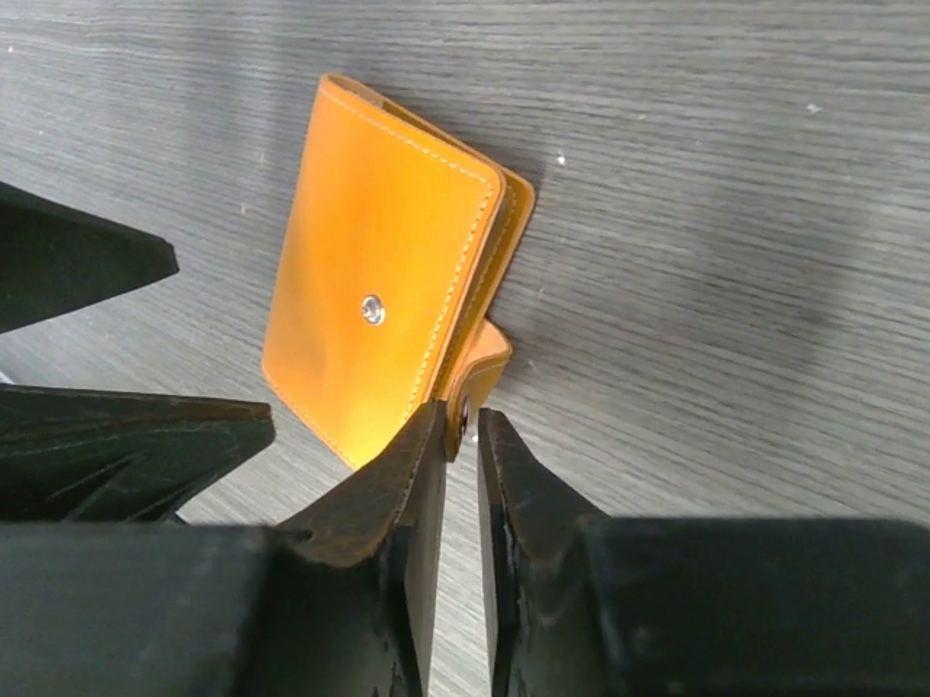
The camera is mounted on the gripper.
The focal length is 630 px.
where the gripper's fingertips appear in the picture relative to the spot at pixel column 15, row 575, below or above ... above
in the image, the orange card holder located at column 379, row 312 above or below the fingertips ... above
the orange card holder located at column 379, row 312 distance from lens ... 7 inches
